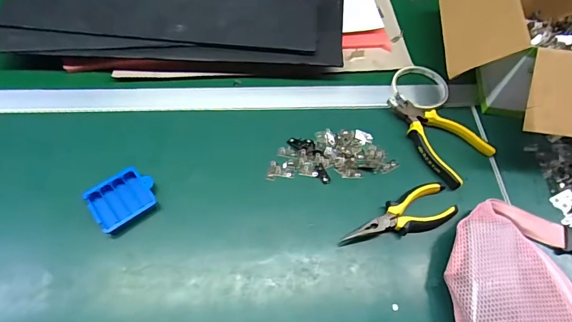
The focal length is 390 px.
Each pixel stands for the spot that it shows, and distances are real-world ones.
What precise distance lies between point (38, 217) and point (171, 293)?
0.196 metres

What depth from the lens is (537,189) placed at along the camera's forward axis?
538 millimetres

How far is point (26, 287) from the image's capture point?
0.438 metres

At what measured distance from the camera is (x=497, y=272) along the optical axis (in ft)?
1.379

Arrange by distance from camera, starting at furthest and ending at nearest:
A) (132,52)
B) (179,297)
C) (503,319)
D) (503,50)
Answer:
(132,52), (503,50), (179,297), (503,319)

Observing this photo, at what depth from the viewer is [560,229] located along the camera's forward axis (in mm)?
493

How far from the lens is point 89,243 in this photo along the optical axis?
463mm

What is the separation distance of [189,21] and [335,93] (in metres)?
0.247

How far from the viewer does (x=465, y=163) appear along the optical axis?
54.8 cm

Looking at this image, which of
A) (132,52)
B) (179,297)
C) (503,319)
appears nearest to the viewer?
(503,319)

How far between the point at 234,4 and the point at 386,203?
0.382 m

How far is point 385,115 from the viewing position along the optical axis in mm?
573

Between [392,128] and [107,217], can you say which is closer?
[107,217]

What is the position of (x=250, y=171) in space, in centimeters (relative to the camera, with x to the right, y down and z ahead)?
(-4.8, 1.4, 52.3)

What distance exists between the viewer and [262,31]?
0.592 metres

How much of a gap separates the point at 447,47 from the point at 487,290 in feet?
1.101

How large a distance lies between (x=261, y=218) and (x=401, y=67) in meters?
0.336

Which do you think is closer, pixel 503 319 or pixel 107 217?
pixel 503 319

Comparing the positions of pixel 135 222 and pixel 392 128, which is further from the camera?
pixel 392 128

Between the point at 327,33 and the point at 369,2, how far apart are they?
0.442 feet

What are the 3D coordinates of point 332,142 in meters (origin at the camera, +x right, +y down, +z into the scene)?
(0.065, -0.026, 0.547)

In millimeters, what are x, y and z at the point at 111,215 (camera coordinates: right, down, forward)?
(-214, 67, 475)

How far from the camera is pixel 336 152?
21.19 inches
